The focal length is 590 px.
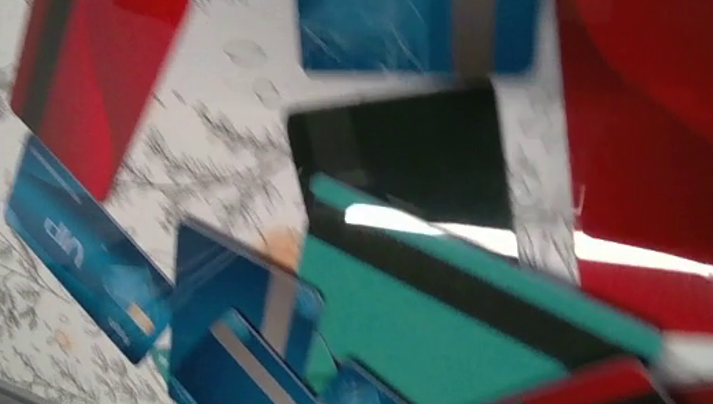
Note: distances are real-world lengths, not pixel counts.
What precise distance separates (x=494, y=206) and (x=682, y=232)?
0.116 ft

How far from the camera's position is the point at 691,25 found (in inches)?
4.20

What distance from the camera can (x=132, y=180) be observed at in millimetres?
186

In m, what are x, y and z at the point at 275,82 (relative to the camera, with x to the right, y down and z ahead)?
(-0.021, -0.030, 0.147)

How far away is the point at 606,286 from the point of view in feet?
0.424

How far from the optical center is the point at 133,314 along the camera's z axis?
212 millimetres

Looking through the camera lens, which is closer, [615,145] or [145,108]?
[615,145]

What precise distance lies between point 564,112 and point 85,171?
15.3 cm

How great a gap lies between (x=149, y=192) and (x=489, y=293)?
0.109 metres

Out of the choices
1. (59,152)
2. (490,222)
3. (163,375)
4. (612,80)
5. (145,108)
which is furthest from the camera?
(163,375)

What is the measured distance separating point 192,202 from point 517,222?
3.79 inches

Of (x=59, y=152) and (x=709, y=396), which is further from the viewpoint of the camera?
(x=59, y=152)

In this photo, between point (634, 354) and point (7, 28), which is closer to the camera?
point (634, 354)

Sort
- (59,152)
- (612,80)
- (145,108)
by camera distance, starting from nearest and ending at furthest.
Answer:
1. (612,80)
2. (145,108)
3. (59,152)

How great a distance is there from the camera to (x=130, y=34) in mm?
163

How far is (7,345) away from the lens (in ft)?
0.904

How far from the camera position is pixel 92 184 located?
0.641 ft

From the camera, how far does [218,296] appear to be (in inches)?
7.26

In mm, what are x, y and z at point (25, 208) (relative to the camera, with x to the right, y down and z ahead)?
(-132, 3, 221)

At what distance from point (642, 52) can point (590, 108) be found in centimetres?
1.3

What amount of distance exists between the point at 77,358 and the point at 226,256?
122 millimetres

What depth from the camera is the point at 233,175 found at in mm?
165

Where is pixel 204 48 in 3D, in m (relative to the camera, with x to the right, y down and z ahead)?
(-0.040, -0.040, 0.153)
